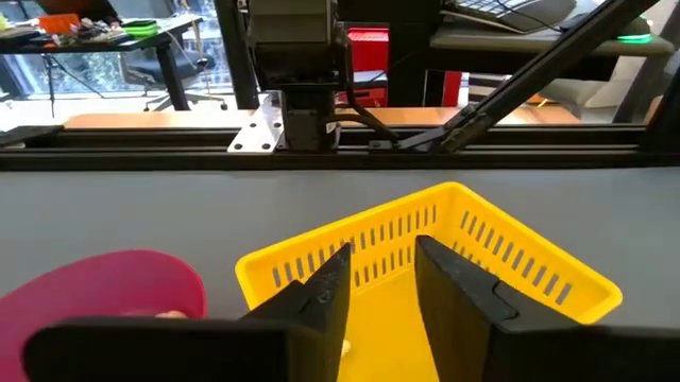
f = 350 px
> Camera distance of the spot at (441, 335)?
A) 16 centimeters
B) 8 centimeters
C) 32 centimeters
B
> What's farther from the viewpoint: the spot at (158, 216) or the spot at (21, 128)?
A) the spot at (21, 128)
B) the spot at (158, 216)
A
> distance the spot at (21, 128) and the spot at (540, 113)
A) 14 centimeters
B) 30 centimeters
C) 66 centimeters
C
> Determine whether the spot at (7, 190) is positioned at a distance of less than 50 centimeters from the camera.
A) Yes
B) No
A
> i need the depth for the spot at (510, 300)
A) 3 centimeters
B) 7 centimeters
C) 2 centimeters
B
> Quick sanity check: the spot at (317, 273) more than 4.3 centimeters out from the camera?
A) Yes
B) No
A
> How much distance lies between the spot at (158, 216) and the spot at (510, 300), point to point?
A) 31 centimeters
B) 19 centimeters
A
